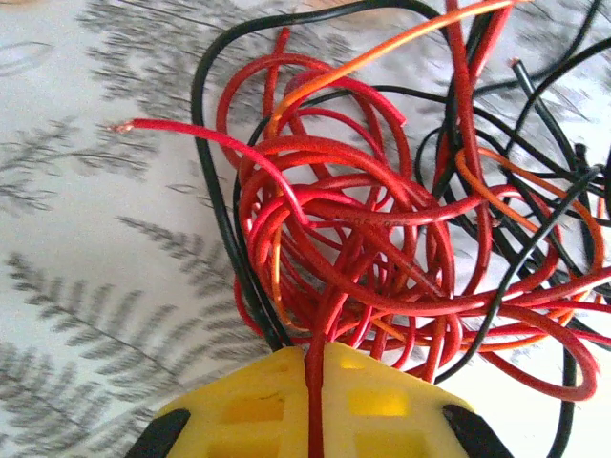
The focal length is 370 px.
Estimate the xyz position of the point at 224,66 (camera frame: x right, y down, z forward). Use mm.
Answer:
(-27, -52, 117)

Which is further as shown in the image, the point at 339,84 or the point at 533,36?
the point at 533,36

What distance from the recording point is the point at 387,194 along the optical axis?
0.112m

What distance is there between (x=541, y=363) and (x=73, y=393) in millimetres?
141

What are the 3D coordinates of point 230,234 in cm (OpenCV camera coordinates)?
(-2.2, 0.1, 10.3)

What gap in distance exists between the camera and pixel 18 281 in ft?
0.318

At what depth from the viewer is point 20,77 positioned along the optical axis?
0.344 feet

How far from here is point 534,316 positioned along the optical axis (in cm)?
9.1

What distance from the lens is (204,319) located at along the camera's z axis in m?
0.104

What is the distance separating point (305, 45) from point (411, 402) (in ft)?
0.363

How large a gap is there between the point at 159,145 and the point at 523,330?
0.117 m

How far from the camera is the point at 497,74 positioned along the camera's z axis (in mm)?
137

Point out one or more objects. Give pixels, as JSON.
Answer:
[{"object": "cables", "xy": [382, 219]}]

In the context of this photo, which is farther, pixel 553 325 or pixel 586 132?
pixel 586 132

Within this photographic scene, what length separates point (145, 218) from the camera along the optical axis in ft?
0.346

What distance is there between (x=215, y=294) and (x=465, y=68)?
92 millimetres

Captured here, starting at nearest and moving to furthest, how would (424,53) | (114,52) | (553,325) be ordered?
(553,325)
(114,52)
(424,53)

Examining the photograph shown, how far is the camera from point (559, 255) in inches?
4.13
